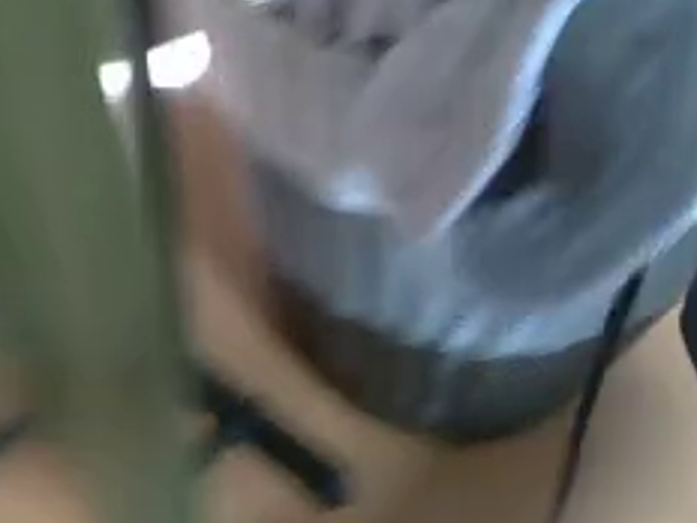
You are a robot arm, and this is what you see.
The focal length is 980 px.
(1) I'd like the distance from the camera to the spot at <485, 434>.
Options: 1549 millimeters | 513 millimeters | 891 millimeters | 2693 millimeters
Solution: 891 millimeters
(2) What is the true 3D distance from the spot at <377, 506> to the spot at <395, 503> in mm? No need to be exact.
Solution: 17 millimeters
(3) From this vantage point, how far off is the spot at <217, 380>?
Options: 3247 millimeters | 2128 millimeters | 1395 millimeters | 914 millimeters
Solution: 914 millimeters
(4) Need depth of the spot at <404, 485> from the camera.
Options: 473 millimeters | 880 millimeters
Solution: 880 millimeters
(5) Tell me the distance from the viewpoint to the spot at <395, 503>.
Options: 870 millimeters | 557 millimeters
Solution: 870 millimeters
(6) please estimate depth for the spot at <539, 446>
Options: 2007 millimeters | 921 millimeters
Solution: 921 millimeters
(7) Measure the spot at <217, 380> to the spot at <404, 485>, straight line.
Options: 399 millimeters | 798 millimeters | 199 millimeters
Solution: 199 millimeters
